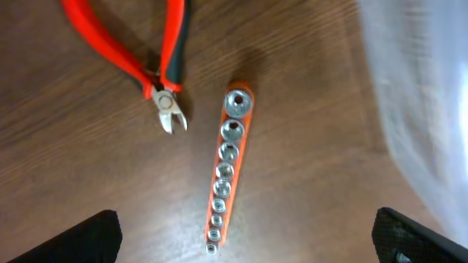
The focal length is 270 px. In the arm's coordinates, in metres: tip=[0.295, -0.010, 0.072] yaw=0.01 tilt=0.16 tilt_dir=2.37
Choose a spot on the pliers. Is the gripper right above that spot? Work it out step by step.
Pliers: at (87, 25)
Where the gripper would land: (262, 136)
Error right in the image ≈ -0.099 m
Error up in the image ≈ 0.067 m
Image right, in the arm's axes = (cos(yaw), sin(yaw)) = (cos(0.01), sin(0.01)) = (1.000, 0.010)
Image up, in the arm's axes = (-sin(yaw), cos(yaw)) = (-0.010, 1.000)
Move = error right · image right + error up · image up = -0.099 · (1.000, 0.010) + 0.067 · (-0.010, 1.000) = (-0.100, 0.066) m
Target = tip + move = (0.295, -0.010) + (-0.100, 0.066) = (0.195, 0.056) m
Distance to move = √((-0.100)² + 0.066²) = 0.120 m
Lined up (within 0.02 m)? 0.120 ≥ 0.02, so no
